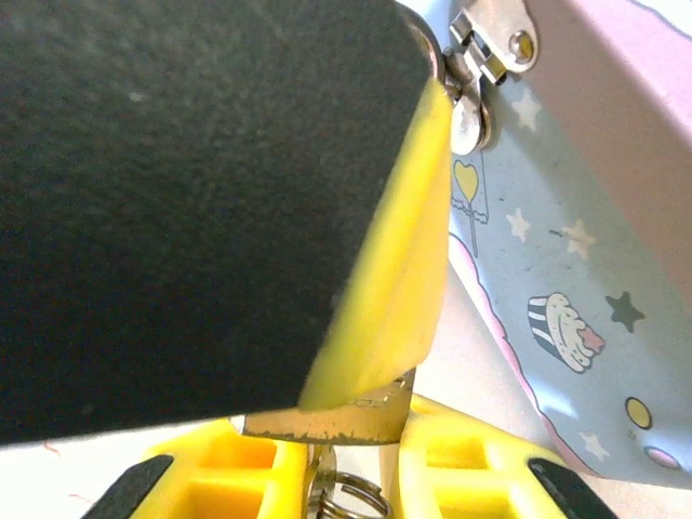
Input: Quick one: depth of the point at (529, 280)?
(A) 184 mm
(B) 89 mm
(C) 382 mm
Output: (B) 89 mm
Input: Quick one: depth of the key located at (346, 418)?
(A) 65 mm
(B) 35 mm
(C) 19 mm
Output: (A) 65 mm
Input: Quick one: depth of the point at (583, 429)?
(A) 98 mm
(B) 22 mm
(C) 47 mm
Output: (A) 98 mm
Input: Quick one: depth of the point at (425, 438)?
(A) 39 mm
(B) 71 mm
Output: (B) 71 mm
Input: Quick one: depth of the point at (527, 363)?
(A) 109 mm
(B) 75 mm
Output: (A) 109 mm
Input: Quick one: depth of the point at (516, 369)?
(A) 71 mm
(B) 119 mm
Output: (B) 119 mm
